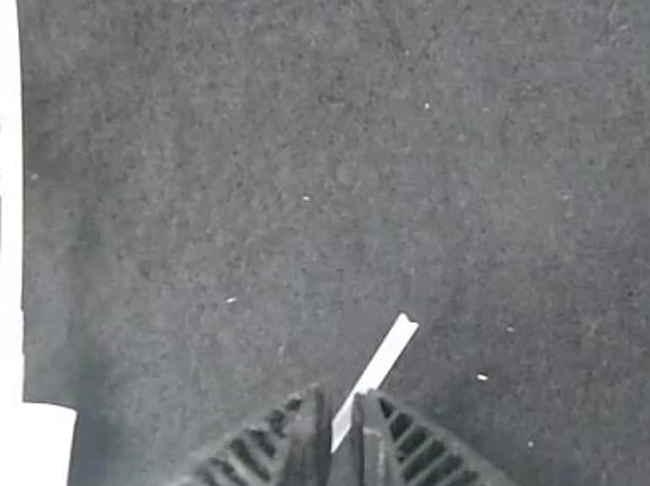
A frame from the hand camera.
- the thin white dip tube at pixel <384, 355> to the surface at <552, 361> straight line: 3.0 centimetres.
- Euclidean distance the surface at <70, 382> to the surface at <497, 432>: 8.1 centimetres.
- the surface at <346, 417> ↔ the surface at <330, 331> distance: 1.6 centimetres.
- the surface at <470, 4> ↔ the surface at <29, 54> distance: 8.6 centimetres.
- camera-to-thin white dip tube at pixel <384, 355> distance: 13.8 centimetres.
